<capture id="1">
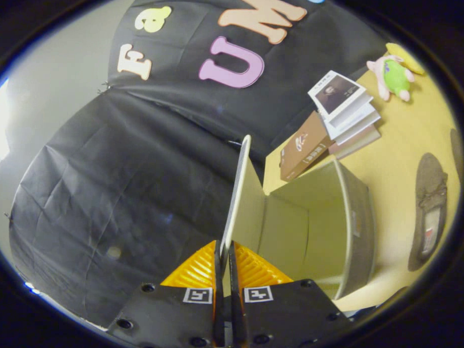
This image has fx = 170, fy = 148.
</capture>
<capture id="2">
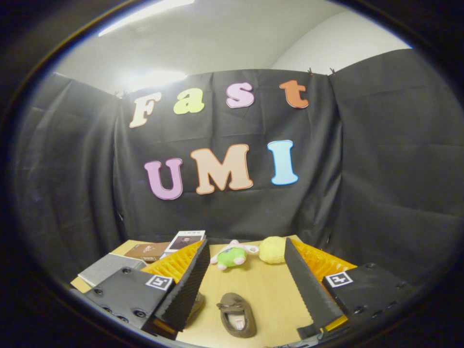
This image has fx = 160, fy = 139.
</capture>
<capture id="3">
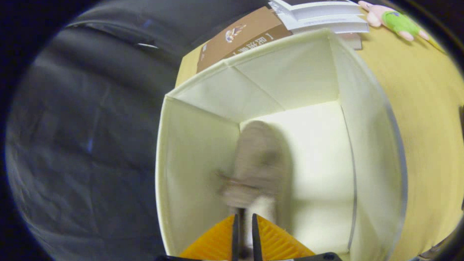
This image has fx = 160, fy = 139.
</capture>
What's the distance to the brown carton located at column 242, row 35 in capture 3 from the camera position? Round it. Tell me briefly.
Around 0.32 m.
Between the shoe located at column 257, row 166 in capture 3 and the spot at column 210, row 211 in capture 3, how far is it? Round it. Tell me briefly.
Around 0.10 m, point to point.
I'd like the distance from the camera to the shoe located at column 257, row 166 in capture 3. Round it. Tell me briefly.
Maybe 0.21 m.
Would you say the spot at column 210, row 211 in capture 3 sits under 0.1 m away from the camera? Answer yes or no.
no
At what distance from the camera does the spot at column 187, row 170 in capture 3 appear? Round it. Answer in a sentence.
I'd estimate 0.19 m.
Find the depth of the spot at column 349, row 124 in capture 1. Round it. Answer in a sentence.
The depth is 0.34 m.
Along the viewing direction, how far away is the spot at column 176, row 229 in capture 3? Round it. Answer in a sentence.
It's 0.14 m away.
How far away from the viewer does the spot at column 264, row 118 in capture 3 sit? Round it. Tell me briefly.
Roughly 0.28 m.
